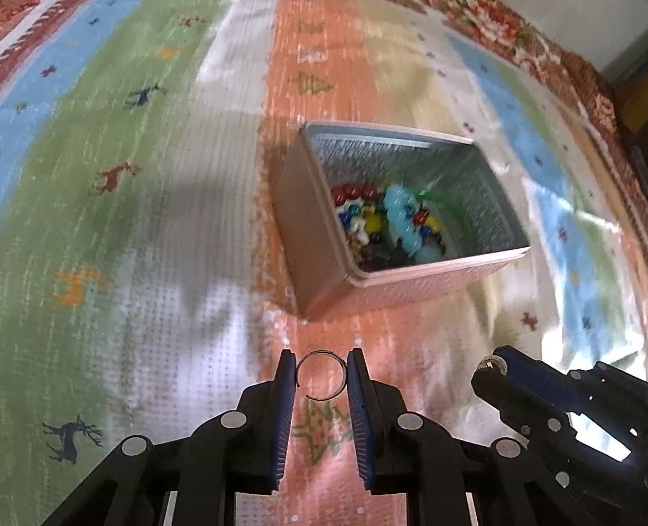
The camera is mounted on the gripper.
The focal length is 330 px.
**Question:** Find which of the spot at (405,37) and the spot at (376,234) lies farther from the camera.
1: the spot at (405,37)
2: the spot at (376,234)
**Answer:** 1

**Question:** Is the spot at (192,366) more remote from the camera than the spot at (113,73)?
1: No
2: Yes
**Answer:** 1

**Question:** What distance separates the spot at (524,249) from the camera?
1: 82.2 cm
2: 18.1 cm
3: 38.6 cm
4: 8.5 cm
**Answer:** 2

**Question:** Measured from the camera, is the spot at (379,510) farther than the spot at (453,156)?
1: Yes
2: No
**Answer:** 2

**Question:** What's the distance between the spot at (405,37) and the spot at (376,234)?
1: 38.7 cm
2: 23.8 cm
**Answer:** 1

